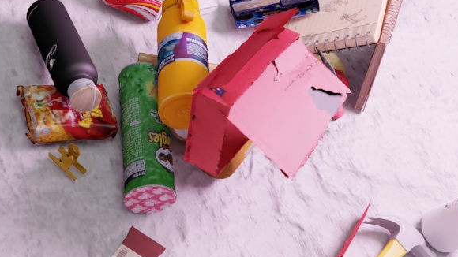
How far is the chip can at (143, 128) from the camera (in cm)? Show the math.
Edges: (138, 62), (150, 213)
Real size parallel to the image plane ≈ 21.7 cm
Size in pixels = √((150 - 138)² + (213 - 62)²) = 151 px
Focal length ≈ 720 px
Depth = focal length × real size / size in pixels = 720 × 21.7 / 151 = 103.5 cm
